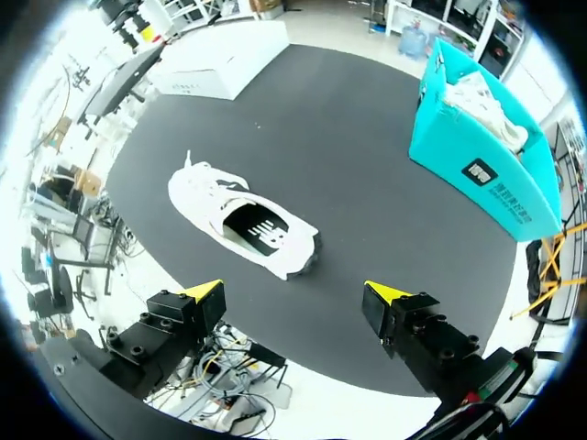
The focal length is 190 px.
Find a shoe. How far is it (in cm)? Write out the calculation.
Location: (215, 199)
Endpoints: (224, 245), (258, 195)
Size in the image = √((258 − 224)² + (245 − 195)²) = 60 px
Real size ≈ 7.5 cm
Depth = focal length × real size / size in the image = 190 × 7.5 / 60 = 23.8 cm
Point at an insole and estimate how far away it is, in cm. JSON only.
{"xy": [263, 229], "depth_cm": 27.4}
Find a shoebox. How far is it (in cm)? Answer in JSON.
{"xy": [196, 66], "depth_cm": 31.5}
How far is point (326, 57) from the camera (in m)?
0.39
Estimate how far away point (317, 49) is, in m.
0.41
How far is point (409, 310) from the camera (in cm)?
6.1
